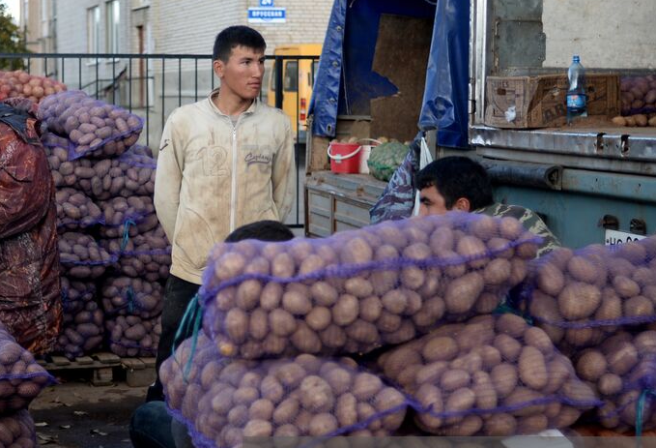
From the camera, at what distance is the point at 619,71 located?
6521 millimetres

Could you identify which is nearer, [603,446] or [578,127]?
[603,446]

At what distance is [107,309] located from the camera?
7.65 metres

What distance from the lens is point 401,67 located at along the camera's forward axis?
876 centimetres

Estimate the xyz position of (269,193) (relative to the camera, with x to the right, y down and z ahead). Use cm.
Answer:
(-28, -15, 561)

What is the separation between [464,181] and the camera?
432 centimetres

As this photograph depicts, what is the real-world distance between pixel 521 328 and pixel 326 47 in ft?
18.5

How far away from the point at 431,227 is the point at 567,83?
3.07 metres

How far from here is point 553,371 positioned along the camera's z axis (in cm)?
321

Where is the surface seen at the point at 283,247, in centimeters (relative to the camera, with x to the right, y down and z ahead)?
(-12, 6, 316)

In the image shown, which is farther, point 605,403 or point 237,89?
point 237,89

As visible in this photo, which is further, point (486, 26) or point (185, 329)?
point (486, 26)

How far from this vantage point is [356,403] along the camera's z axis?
3.03m

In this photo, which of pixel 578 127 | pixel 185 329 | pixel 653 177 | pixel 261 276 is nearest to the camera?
pixel 261 276

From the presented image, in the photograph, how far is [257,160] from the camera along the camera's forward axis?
5.51 m

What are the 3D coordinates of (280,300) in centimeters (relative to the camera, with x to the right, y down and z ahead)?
(-12, 20, 307)

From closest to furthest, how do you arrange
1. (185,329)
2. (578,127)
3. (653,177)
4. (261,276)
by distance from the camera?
(261,276) → (185,329) → (653,177) → (578,127)

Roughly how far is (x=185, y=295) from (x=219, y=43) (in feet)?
3.99

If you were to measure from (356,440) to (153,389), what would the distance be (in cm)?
248

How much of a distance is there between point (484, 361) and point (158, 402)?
1.87 meters

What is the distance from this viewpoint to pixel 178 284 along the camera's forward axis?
557 cm

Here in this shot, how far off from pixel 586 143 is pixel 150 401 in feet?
7.22

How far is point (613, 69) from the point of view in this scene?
21.3 feet
